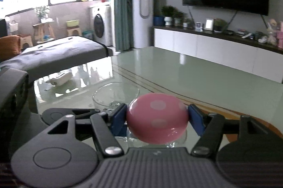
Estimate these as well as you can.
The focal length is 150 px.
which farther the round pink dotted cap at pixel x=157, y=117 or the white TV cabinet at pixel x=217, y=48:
The white TV cabinet.
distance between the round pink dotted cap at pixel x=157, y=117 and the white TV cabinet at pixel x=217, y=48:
172.8 centimetres.
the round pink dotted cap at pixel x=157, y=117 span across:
5.2 centimetres.
